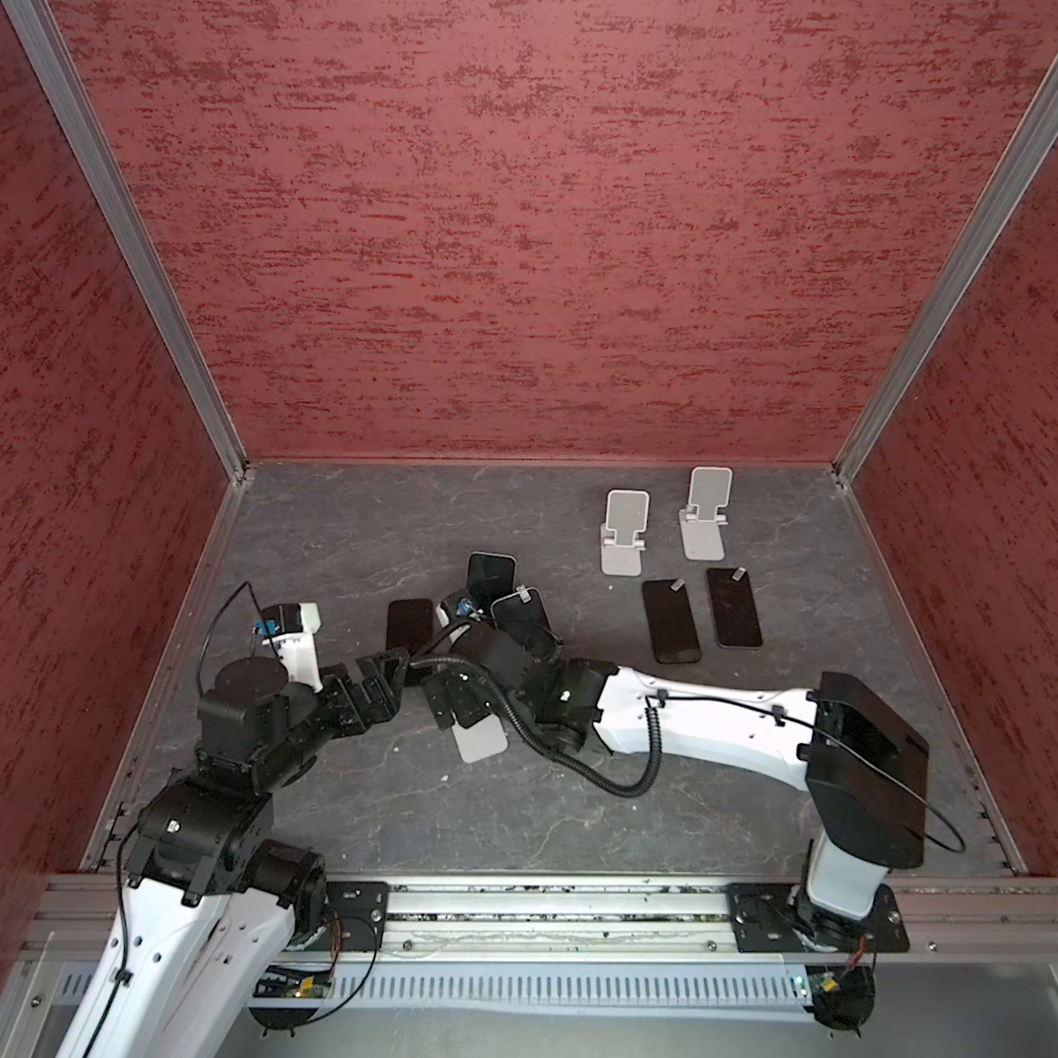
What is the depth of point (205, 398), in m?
1.123
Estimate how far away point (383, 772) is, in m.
0.867
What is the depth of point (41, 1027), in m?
0.695
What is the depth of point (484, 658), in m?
0.596
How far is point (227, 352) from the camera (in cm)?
107.8
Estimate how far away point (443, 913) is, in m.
0.768
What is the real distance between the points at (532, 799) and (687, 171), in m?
0.854
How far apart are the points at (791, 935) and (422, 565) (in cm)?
71.6
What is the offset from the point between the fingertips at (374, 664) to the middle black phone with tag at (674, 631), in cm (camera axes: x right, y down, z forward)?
41.2, 0.9, 27.6
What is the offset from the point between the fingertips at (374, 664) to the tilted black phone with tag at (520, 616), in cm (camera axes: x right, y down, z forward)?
16.8, -3.4, 14.2
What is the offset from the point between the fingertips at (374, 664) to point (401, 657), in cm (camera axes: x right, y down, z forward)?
3.7, -1.5, -3.4
